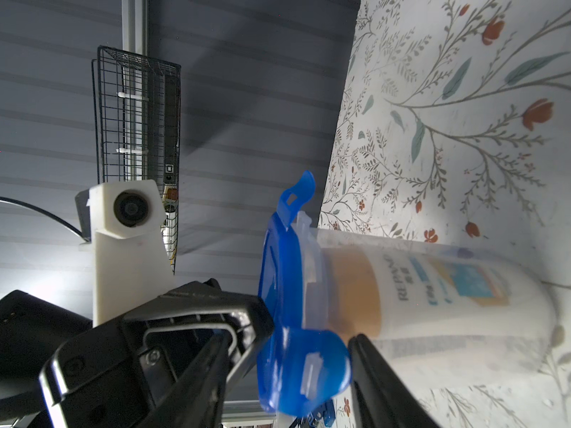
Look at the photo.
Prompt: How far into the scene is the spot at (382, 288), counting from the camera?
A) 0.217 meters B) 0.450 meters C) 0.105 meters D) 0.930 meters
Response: C

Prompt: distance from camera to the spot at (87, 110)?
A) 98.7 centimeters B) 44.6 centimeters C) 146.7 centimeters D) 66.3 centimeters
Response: B

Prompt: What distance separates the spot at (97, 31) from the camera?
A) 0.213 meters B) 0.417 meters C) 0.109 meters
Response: B

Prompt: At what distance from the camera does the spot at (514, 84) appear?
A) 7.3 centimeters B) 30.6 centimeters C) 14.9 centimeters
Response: C

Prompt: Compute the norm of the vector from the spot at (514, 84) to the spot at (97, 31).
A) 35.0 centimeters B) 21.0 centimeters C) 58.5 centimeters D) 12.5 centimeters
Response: C

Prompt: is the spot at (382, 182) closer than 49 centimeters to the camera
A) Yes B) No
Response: A

